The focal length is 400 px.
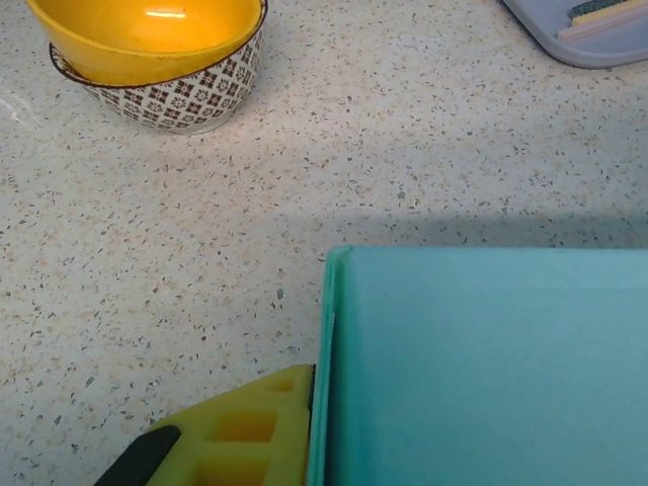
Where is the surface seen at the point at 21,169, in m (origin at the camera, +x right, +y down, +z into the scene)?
(-0.193, -0.047, 0.249)

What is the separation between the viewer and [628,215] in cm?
20.1

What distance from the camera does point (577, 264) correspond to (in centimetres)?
14.7

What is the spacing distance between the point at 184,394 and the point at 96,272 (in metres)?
0.085

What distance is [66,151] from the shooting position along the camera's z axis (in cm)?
25.4

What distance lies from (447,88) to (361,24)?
0.093 m

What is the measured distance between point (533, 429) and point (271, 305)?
0.117 metres

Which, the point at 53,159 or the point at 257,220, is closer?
the point at 257,220

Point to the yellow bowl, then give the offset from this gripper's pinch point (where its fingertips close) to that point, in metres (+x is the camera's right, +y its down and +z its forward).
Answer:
(152,63), offset (-0.079, -0.115, 0.083)

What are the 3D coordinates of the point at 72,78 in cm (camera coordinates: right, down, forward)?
(-12.3, -8.0, 19.1)

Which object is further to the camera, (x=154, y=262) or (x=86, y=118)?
(x=86, y=118)

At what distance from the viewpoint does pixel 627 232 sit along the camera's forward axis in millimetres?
196

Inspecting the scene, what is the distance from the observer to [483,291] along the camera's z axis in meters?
0.144

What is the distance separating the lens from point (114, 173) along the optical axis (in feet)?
0.793

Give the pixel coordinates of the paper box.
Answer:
[487, 366]

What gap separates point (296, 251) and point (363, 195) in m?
0.050

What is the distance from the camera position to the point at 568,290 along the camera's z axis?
0.143 m

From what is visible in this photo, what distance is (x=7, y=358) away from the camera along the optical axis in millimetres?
187

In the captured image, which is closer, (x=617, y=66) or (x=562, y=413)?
(x=562, y=413)
